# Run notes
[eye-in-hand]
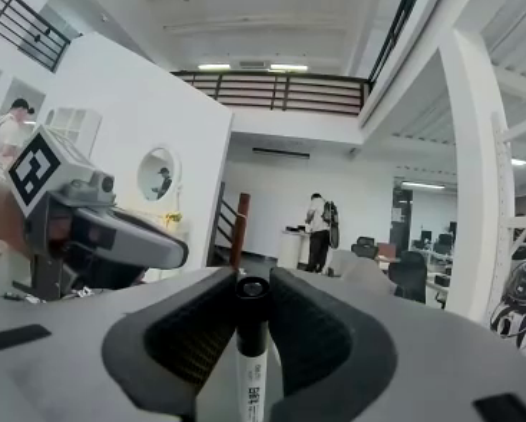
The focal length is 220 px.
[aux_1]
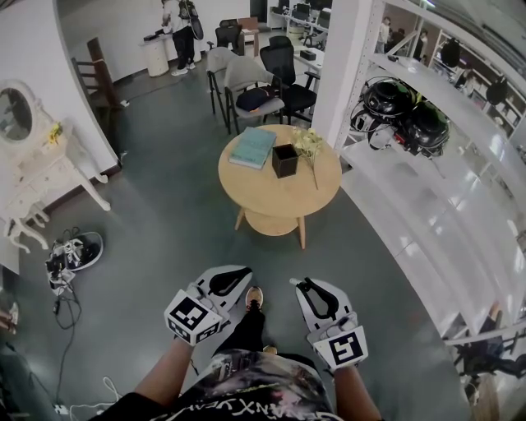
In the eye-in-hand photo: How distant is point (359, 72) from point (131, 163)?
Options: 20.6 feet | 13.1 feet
20.6 feet
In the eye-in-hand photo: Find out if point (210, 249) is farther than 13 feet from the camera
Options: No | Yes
No
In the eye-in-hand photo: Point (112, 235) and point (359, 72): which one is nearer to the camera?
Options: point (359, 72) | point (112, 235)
point (112, 235)
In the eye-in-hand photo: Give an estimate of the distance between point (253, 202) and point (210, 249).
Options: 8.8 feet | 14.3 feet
8.8 feet
